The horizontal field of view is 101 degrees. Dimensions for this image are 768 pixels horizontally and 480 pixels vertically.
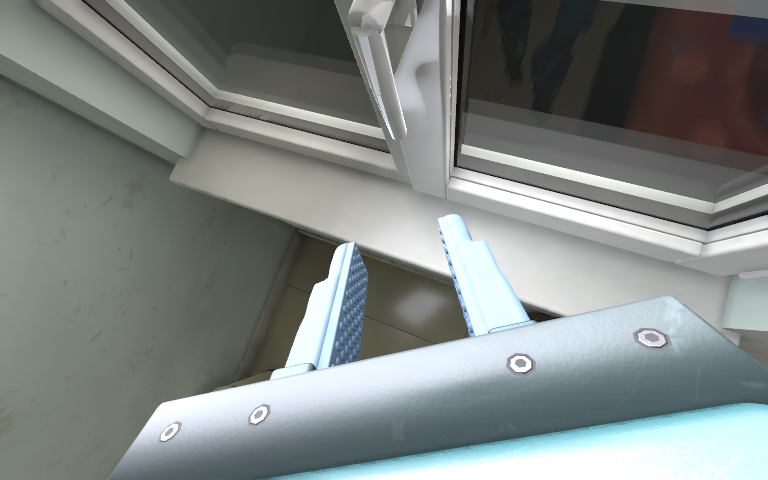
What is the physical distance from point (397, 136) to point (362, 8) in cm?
12.3

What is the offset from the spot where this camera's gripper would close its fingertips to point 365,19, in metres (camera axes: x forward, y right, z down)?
(0.018, -0.018, -0.121)

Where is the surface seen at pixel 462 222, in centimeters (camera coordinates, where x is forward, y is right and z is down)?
(13.4, 3.3, -0.7)

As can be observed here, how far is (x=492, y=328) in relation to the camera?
78 millimetres

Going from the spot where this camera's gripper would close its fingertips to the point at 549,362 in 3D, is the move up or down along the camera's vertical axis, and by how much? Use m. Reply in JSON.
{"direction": "down", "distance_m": 0.017}

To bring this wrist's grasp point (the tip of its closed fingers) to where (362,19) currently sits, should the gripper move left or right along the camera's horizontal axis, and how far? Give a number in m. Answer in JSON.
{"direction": "left", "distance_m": 0.020}

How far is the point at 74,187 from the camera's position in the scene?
69.9 cm

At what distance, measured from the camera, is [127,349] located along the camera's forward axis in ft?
3.094

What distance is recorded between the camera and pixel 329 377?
0.215ft

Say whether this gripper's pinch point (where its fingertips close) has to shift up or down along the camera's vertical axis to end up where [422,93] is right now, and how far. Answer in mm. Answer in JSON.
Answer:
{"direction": "up", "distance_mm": 137}

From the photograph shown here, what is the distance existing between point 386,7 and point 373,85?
0.049 m

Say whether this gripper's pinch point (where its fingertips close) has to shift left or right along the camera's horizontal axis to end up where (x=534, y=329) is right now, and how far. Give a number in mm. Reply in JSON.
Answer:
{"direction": "right", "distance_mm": 20}

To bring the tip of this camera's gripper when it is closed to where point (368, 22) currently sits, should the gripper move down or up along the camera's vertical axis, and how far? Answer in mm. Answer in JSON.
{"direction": "up", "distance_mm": 121}

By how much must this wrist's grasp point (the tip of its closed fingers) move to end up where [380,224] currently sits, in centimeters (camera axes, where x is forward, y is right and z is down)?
(46.1, -1.5, -3.3)

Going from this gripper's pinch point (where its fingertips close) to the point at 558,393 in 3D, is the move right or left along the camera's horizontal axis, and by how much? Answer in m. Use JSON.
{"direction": "right", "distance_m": 0.018}

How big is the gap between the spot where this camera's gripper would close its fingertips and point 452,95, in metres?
0.225

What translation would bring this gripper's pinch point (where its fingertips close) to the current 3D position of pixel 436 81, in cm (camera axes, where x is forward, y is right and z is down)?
(11.5, 3.6, -13.7)

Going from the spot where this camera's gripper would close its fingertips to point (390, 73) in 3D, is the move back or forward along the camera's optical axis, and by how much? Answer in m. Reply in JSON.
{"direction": "forward", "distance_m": 0.057}

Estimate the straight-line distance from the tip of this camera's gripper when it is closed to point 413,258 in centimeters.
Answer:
43.9

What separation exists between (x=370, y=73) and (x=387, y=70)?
11 mm
